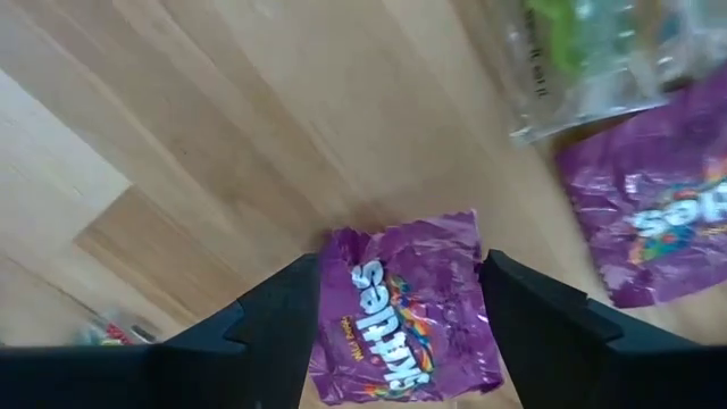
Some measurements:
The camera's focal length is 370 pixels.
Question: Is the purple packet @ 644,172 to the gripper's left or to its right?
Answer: I'd say right.

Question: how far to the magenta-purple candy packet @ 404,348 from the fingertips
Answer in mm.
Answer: I estimate 31 millimeters.

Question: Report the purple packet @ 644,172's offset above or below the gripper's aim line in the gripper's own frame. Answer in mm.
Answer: Go 27 millimeters up.

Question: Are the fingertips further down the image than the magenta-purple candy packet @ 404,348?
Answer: No.

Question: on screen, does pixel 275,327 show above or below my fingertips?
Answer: In the camera image, pixel 275,327 is below the fingertips.

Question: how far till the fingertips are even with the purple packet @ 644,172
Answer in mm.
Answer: About 8 millimeters.

